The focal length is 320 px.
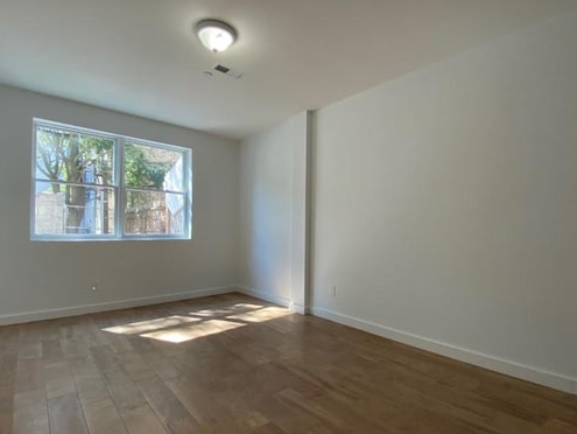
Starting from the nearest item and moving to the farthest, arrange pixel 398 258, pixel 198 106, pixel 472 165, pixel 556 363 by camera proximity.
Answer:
1. pixel 556 363
2. pixel 472 165
3. pixel 398 258
4. pixel 198 106

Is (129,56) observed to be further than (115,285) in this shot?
No

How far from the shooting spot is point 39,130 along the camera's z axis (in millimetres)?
3919

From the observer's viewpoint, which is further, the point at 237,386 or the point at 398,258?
the point at 398,258

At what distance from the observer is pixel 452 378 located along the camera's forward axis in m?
2.28

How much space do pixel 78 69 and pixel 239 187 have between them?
2822 millimetres

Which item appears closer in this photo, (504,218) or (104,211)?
(504,218)

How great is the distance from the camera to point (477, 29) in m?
2.39

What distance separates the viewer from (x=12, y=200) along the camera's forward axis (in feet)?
11.9

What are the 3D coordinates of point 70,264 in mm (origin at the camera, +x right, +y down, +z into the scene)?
(-2650, 588, 3947)

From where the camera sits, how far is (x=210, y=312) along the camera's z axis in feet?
13.8

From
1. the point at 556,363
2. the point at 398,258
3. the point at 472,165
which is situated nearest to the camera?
the point at 556,363

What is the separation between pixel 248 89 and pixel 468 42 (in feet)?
6.96

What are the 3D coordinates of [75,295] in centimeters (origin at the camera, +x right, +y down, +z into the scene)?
(-262, 98, 397)

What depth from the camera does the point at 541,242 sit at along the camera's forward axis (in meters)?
2.22

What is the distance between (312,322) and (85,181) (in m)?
3.37

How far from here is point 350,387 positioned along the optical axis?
216cm

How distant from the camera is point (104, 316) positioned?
3.93 metres

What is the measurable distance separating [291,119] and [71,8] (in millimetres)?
2662

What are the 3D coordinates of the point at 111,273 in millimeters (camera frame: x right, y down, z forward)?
(-2327, 758, 4239)

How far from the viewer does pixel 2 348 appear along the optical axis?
113 inches

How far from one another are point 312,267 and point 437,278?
1.67 metres

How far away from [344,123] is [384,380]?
9.05ft
